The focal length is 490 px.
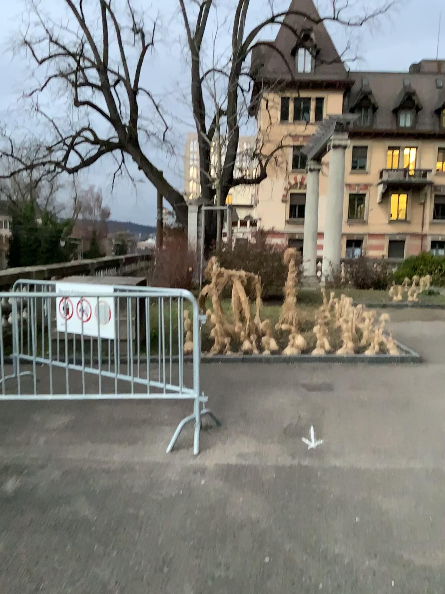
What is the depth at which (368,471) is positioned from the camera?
3146mm

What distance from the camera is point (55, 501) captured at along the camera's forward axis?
9.39 feet

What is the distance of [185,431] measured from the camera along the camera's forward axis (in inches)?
149

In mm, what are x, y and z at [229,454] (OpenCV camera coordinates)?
(55, 1146, 3439)

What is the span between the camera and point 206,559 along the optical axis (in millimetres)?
2293

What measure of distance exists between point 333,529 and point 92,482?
1486mm

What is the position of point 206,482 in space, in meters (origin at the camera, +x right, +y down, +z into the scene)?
(-0.09, 1.18, 3.04)

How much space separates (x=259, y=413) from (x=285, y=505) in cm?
154

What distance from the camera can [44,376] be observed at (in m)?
4.40

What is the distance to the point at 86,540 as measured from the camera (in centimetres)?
247

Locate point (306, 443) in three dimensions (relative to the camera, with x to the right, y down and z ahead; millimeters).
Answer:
(615, 1113, 3592)

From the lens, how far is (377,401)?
4520 millimetres

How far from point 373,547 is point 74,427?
249 cm

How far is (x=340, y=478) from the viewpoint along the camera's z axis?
306 centimetres

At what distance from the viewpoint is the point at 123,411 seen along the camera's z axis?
4324mm
